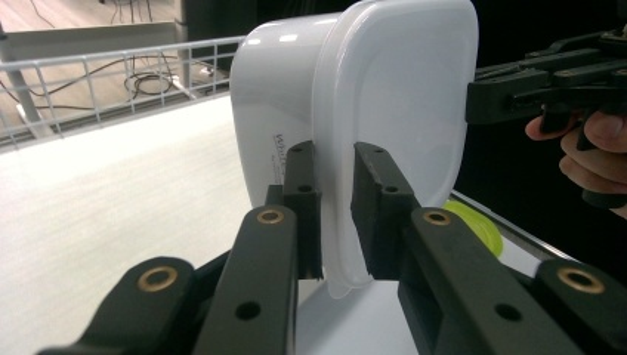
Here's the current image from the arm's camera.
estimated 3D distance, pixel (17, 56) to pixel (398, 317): 164 centimeters
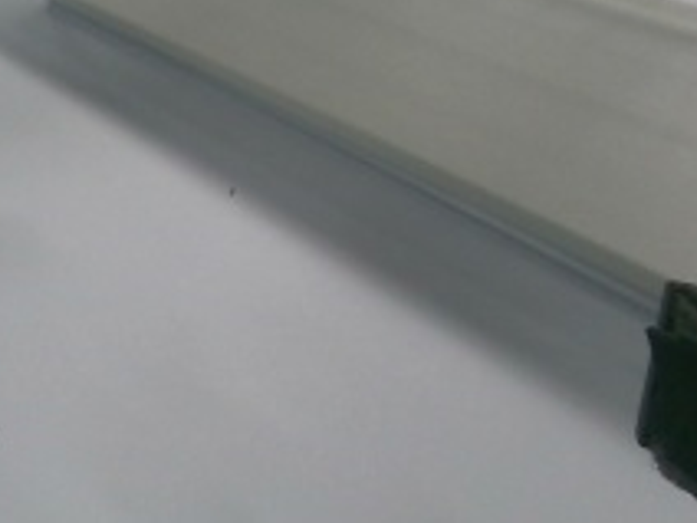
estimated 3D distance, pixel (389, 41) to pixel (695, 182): 13 centimeters
